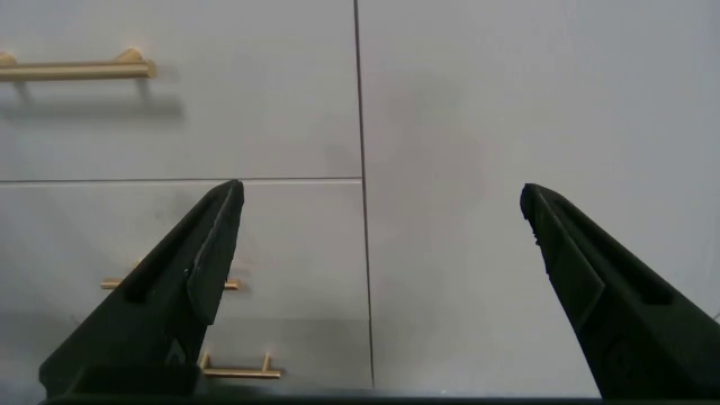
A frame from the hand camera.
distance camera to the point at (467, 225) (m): 0.32
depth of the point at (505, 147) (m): 0.28
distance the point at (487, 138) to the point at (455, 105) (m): 0.04
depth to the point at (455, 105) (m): 0.26
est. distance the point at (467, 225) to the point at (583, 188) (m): 0.10
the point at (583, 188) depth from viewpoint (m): 0.30
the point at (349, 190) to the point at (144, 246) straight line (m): 0.22
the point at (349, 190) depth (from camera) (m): 0.30
